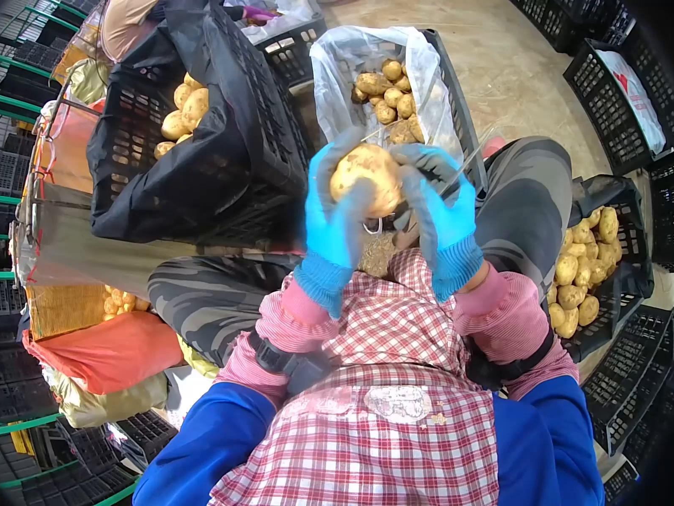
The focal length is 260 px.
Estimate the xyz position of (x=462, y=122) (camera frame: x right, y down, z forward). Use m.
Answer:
(0.282, -0.281, 0.470)

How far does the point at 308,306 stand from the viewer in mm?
278

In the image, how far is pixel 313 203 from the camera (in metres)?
0.249

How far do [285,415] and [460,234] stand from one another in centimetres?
24.0

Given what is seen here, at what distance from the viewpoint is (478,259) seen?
0.787 feet

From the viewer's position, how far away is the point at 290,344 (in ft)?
0.950

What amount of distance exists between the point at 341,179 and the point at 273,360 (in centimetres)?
21.9

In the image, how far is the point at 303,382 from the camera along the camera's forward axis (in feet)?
0.961

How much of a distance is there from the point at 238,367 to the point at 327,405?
0.470 ft

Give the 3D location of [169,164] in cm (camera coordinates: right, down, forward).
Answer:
(-20.5, -11.0, 25.8)

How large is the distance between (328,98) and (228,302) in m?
0.488

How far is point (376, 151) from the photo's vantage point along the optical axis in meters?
0.229

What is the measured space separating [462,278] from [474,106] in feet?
2.457

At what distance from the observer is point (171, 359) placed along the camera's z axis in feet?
2.692

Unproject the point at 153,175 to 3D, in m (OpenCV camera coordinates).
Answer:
(-0.241, -0.104, 0.268)

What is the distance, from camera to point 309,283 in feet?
0.881

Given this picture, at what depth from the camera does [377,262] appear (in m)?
0.743

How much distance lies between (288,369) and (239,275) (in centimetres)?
25.3
